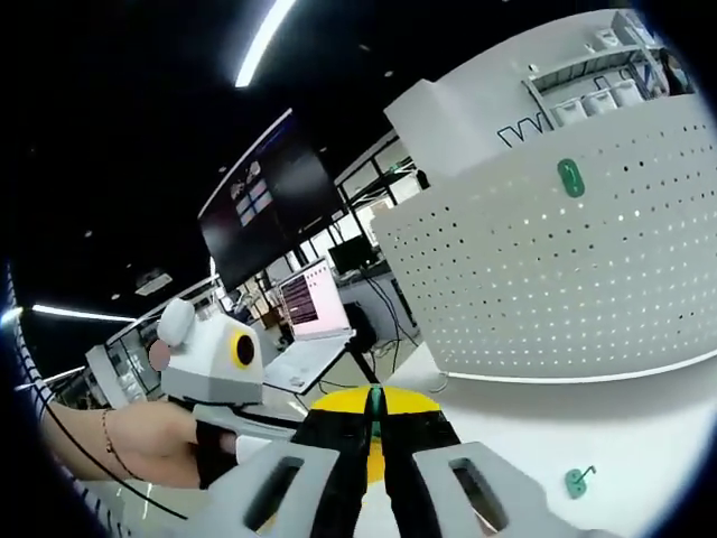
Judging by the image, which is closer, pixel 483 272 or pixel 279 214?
pixel 483 272

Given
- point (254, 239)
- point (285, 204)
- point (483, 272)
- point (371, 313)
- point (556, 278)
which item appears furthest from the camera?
point (371, 313)

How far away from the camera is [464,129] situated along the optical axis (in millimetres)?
2128

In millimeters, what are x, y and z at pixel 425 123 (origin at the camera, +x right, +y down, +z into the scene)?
(613, -1781, 2325)

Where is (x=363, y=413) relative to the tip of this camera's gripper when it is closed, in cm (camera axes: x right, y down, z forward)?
(-1.5, -0.5, -5.1)

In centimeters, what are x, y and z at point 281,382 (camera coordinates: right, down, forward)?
(-26.2, 30.8, 59.6)

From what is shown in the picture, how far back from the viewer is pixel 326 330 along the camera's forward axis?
2.472ft

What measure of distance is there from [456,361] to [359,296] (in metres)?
2.339

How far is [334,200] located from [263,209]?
9.51 inches

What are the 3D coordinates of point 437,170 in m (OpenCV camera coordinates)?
(0.754, -1.222, 2.511)

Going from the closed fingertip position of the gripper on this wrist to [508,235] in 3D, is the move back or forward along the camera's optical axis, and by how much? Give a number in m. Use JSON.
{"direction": "forward", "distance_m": 0.145}

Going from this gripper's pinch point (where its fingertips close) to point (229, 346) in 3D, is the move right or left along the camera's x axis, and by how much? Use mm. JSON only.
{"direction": "left", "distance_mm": 108}

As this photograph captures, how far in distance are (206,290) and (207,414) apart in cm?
591.2

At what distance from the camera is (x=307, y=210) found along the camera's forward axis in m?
0.570

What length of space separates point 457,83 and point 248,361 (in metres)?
3.047

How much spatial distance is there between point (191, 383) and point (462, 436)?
15.16 inches

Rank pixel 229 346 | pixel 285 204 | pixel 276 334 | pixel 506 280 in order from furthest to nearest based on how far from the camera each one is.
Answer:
pixel 276 334
pixel 285 204
pixel 506 280
pixel 229 346

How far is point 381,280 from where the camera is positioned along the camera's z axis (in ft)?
8.513

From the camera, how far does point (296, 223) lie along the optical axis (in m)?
0.595

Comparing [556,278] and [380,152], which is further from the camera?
[380,152]

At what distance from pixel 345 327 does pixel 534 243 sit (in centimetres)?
56.5

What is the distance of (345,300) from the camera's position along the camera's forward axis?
2.916 metres

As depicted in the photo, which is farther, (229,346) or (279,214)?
(279,214)

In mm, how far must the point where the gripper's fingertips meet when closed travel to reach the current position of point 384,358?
2408

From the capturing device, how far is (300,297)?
809 mm

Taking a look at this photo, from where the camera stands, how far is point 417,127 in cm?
239.8

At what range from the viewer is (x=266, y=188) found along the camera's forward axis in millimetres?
596
